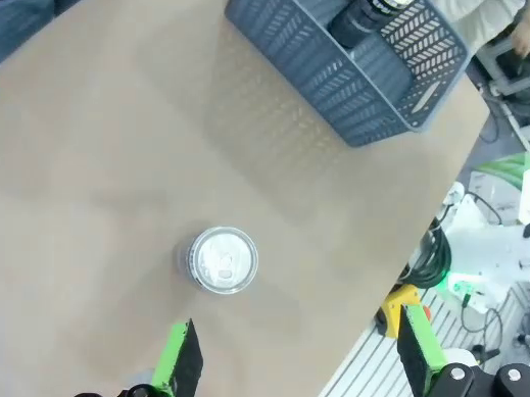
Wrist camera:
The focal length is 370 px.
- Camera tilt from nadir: 15°
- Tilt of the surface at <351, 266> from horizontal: 0°
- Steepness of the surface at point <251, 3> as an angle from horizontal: 87°
